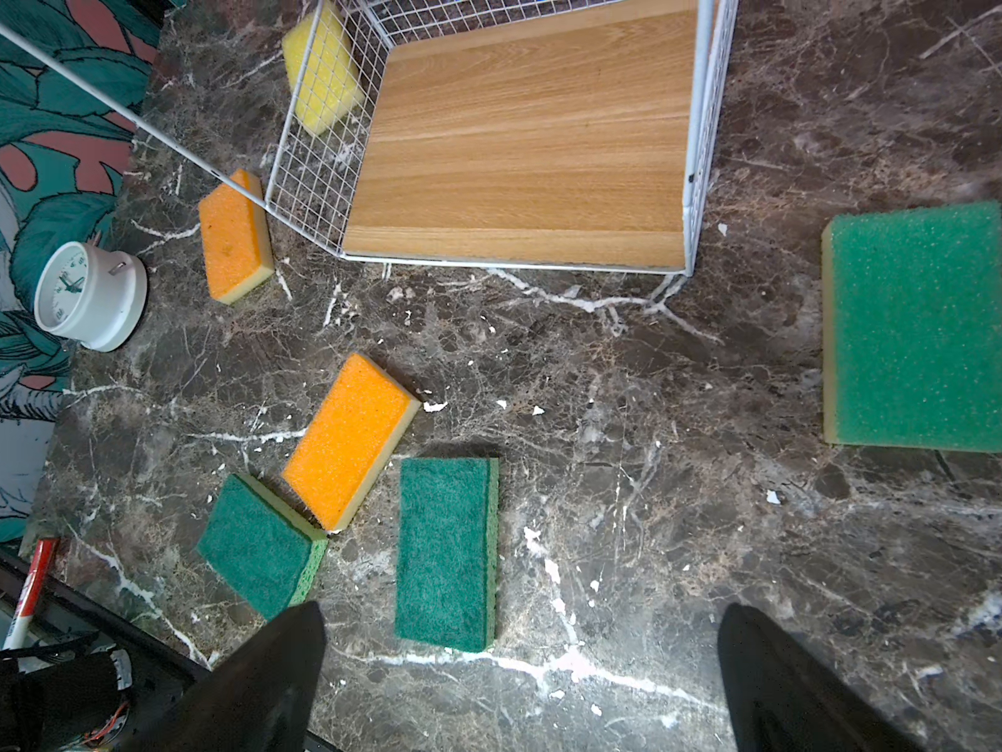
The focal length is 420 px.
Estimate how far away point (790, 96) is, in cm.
27.3
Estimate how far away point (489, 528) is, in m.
0.286
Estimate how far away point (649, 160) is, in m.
0.287
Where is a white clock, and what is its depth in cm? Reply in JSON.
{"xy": [91, 296], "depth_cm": 45.9}
